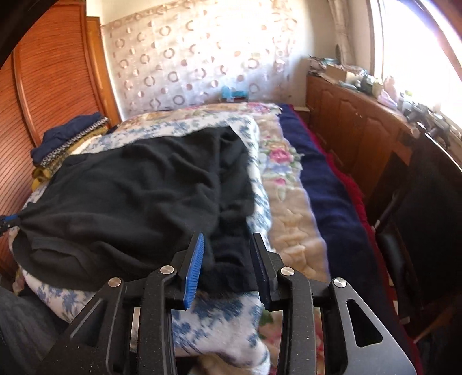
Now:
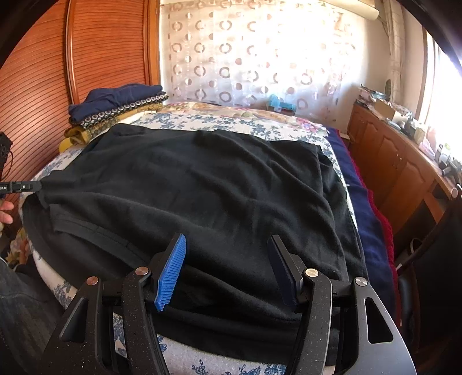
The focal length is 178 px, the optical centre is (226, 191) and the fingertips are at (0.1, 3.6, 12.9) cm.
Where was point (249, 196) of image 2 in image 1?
[146, 189]
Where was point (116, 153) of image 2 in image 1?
[66, 181]
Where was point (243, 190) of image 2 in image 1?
[143, 185]
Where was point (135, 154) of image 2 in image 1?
[78, 178]
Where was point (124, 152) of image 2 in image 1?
[71, 178]
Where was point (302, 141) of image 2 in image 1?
[207, 128]
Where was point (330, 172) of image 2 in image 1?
[234, 148]
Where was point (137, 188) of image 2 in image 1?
[78, 203]
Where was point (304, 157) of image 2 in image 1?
[205, 142]
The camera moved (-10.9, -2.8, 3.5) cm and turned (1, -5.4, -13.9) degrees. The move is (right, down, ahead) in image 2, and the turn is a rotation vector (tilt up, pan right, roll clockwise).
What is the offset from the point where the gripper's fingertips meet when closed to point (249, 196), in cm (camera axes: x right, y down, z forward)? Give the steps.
Match in image 1: (146, 189)
Lens distortion: too large to triangulate
Estimated depth ≈ 19.8 cm
Right of the camera = (x - centre x) × depth / focal length = (249 - 226) × 19.8 / 178 = 2.6 cm
Down from the camera = (y - centre y) × depth / focal length = (196 - 191) × 19.8 / 178 = 0.6 cm
Offset = (right, down, depth) - fingertips = (2.6, 0.6, 19.8) - (0.1, 3.6, 12.9) = (2.5, -3.0, 6.9) cm
Between the fingers? no
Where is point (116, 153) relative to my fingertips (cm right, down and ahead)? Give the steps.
Match in image 1: (66, 181)
Lens distortion: too large to triangulate
Estimated depth ≈ 27.1 cm
Right of the camera ≈ -19.8 cm
Down from the camera ≈ -6.8 cm
Offset = (right, down, depth) - fingertips = (-19.8, -6.8, 27.1) - (0.1, 3.6, 12.9) = (-19.9, -10.4, 14.2) cm
Between the fingers? no
